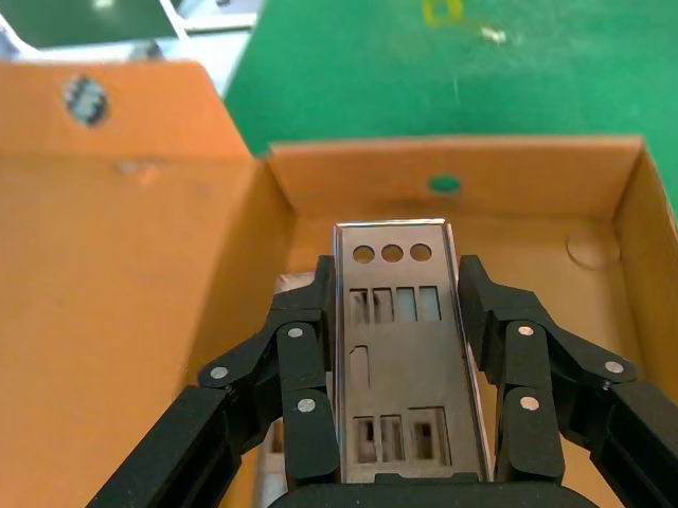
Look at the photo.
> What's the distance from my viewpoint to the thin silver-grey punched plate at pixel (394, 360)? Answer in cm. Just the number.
15.1
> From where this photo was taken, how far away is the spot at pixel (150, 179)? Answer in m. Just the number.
0.255
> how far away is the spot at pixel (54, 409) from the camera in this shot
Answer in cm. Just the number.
19.9
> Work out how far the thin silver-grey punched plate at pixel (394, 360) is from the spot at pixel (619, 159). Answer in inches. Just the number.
6.6
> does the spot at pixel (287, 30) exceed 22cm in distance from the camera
yes
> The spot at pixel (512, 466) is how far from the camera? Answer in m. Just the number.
0.077
